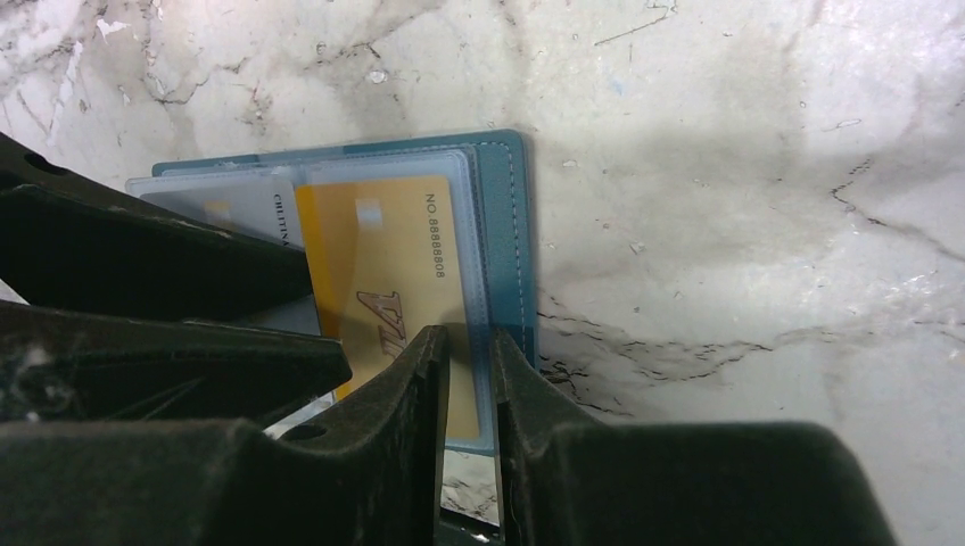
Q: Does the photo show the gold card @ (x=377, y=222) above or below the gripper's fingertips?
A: above
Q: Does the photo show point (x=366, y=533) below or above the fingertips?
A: below
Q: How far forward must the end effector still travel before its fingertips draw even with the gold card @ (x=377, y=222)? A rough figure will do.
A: 1 in
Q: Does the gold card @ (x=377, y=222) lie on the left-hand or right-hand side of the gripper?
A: left
